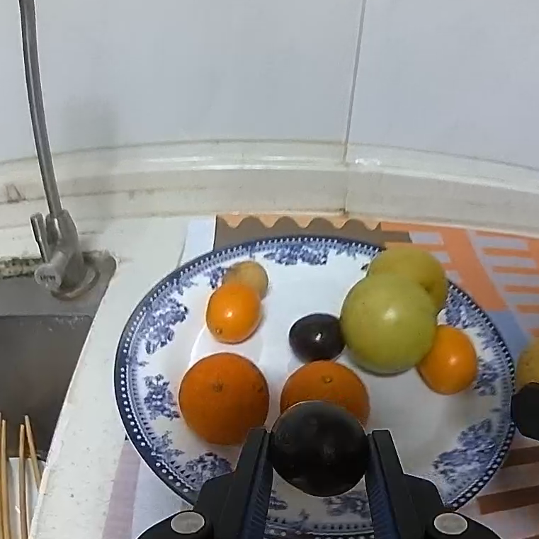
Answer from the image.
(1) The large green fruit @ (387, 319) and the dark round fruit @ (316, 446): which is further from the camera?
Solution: large green fruit
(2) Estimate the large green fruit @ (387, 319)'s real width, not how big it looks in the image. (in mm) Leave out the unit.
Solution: 47
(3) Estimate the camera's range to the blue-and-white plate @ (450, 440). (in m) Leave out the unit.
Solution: 0.201
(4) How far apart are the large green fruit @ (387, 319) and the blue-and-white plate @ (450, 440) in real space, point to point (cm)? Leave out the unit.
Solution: 6.7
